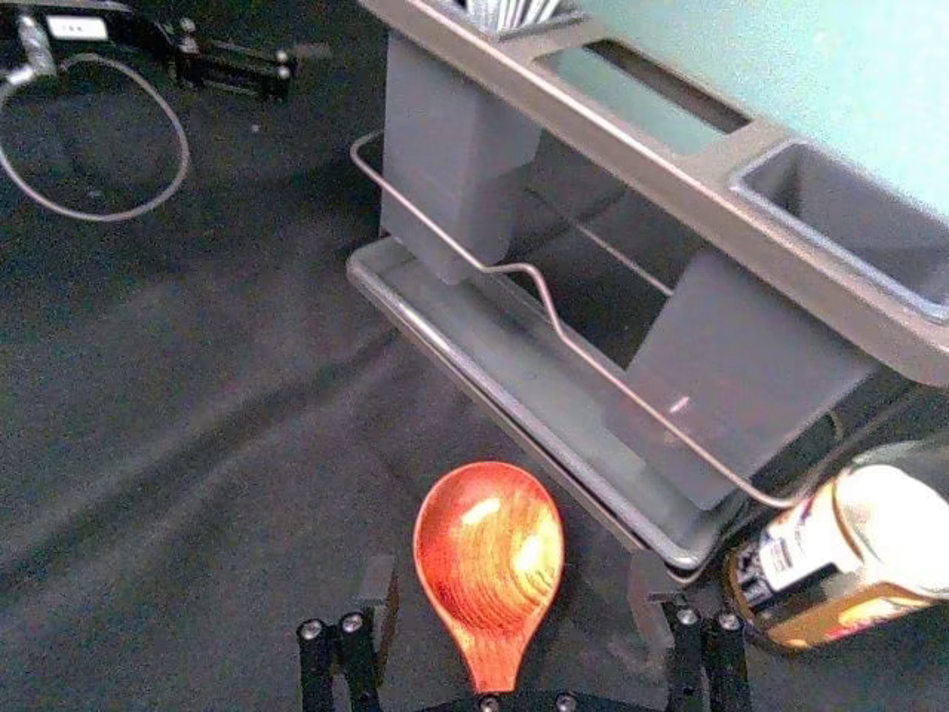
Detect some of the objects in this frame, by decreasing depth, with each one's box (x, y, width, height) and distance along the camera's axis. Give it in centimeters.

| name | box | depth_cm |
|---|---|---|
| red wooden spoon | [414, 463, 149, 230] | 24.2 |
| gray dish rack | [348, 0, 598, 571] | 20.7 |

